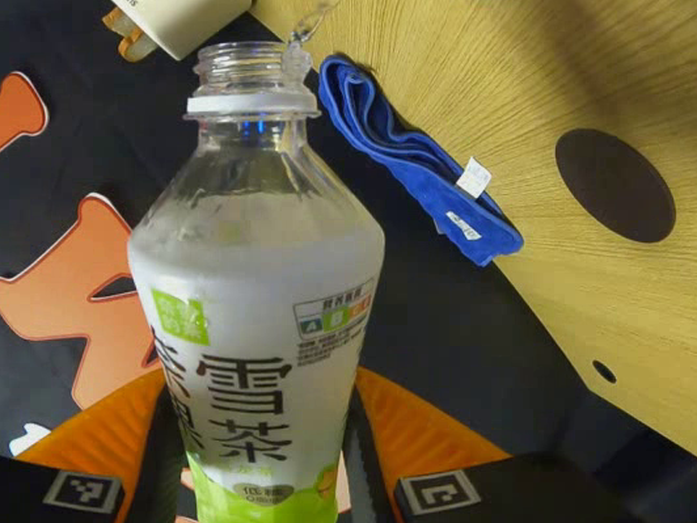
How far into the scene is the surface at [322, 192], counting from the camera?
Maybe 8.9 cm.
Does the camera see the surface at [362, 488] from a shorter distance than the surface at [3, 186]?
Yes.
What depth would a depth sensor at the camera report for the surface at [257, 473]?
About 10.7 cm.
Tell me the distance between the camera and the surface at [469, 416].
It's roughly 59.8 cm from the lens.
Work out how far the surface at [71, 467] is from the surface at [362, 488].
7.0 cm or so.
